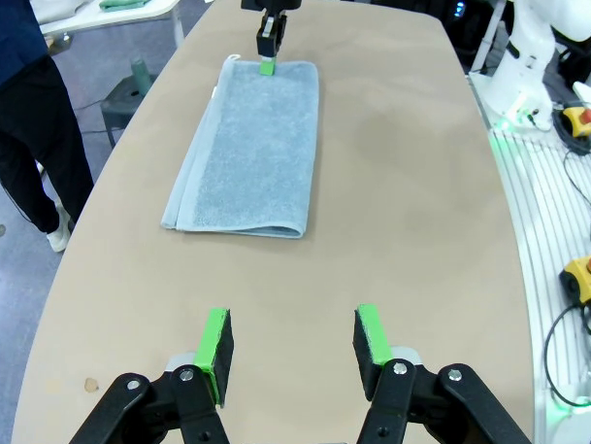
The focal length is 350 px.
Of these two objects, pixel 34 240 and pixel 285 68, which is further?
pixel 34 240

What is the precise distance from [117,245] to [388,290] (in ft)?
1.090

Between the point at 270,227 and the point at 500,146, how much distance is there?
2.018 feet

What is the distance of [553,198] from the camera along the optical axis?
0.642 metres

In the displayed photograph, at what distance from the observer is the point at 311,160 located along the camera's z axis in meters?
0.475

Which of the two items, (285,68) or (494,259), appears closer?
(494,259)

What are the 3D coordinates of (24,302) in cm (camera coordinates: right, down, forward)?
(-122.8, 35.8, 123.2)

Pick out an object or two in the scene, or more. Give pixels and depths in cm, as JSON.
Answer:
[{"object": "white side table", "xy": [76, 21], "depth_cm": 80.4}]

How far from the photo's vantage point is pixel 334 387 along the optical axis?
32.4 cm

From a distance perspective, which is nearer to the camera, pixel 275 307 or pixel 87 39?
pixel 275 307

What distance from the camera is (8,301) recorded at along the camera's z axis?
1227 millimetres

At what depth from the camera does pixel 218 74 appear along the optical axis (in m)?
0.598

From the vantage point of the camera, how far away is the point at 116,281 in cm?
37.9

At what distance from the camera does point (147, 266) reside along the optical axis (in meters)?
0.390

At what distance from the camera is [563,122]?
2.497 ft

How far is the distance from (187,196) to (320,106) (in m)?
0.258

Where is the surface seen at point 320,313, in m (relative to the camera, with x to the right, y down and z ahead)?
(0.027, 0.097, 0.366)

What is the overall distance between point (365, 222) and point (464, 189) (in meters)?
0.163
